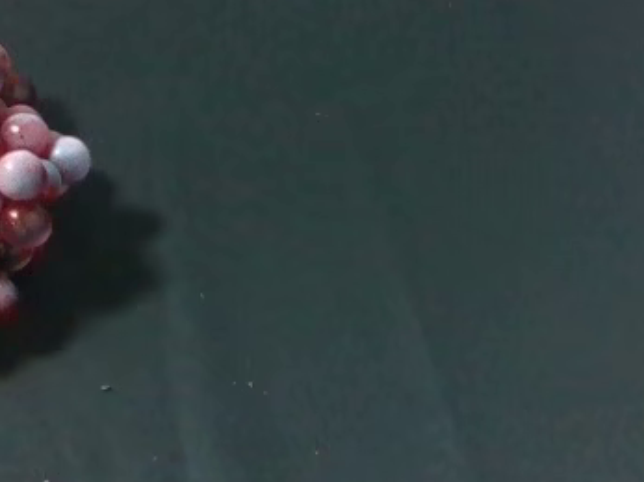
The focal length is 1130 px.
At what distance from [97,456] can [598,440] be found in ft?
0.603

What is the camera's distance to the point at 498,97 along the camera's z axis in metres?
0.543

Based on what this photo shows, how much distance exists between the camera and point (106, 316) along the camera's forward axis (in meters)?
0.457

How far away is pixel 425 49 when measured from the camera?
0.569m

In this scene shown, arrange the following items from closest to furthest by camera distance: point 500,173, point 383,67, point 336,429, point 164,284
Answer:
1. point 336,429
2. point 164,284
3. point 500,173
4. point 383,67

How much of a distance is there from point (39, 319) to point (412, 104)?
0.203 metres

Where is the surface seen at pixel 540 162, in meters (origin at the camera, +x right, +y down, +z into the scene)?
(0.099, -0.036, 0.513)

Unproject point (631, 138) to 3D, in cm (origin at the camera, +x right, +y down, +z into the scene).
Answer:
(14.3, -4.7, 52.3)

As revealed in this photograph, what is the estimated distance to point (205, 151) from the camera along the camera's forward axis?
0.522 meters

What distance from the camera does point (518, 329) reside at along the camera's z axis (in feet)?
1.476

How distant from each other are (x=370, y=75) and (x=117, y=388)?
211 mm

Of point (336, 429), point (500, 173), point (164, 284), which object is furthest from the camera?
point (500, 173)

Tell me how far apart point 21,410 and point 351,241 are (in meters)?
0.152

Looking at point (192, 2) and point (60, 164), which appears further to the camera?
point (192, 2)

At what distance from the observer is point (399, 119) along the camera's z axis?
53.4cm

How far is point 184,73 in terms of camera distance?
0.559 m

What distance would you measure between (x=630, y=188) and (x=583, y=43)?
0.101 metres

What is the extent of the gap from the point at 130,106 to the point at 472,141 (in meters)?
0.163

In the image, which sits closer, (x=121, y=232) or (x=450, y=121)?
(x=121, y=232)

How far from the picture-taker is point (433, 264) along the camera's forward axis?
0.473 meters

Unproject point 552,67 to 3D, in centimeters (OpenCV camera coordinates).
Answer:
(11.3, -8.5, 55.7)

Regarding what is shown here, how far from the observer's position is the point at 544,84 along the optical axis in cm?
54.9

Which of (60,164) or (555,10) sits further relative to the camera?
(555,10)
